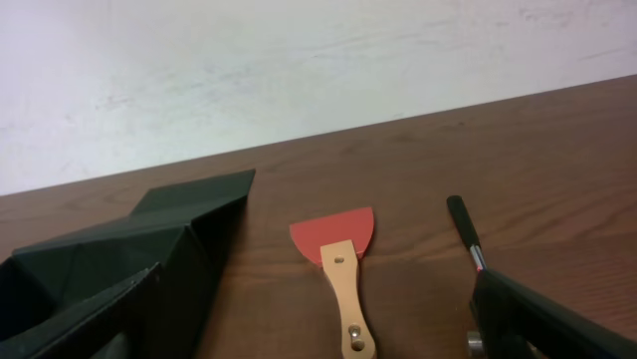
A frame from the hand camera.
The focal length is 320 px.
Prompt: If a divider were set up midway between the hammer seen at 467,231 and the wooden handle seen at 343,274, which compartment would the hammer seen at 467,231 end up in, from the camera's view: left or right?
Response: right

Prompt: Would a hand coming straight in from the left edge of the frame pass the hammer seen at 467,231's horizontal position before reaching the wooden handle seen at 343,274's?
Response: no

